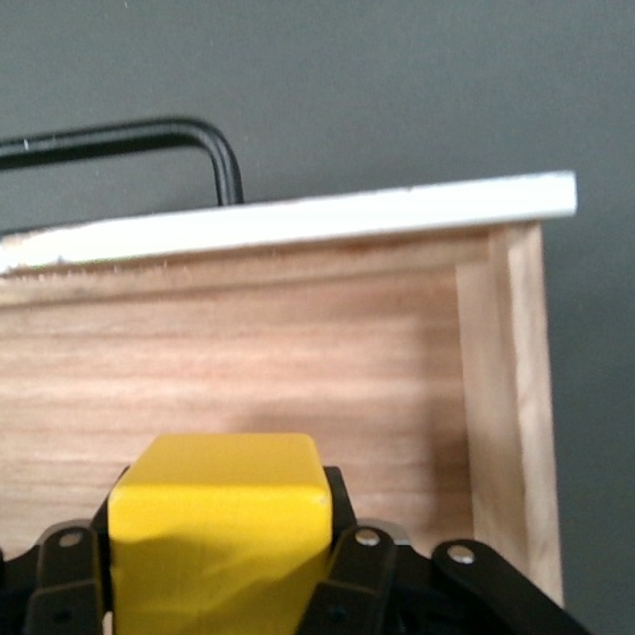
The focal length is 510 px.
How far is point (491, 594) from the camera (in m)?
0.094
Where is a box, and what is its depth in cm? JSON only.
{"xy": [371, 323], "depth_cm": 18.9}
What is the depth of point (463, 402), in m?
0.188
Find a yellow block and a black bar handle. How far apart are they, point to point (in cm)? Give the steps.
Yellow block: pixel (220, 519), depth ≈ 11.2 cm
Black bar handle: pixel (147, 135), depth ≈ 15.9 cm
Difference across the image ≈ 10.4 cm
Depth difference = 15.9 − 11.2 = 4.7 cm
Distance = √(difference across the image² + depth difference²) = √(10.4² + 4.7²) = 11.4 cm
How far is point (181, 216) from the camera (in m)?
0.124
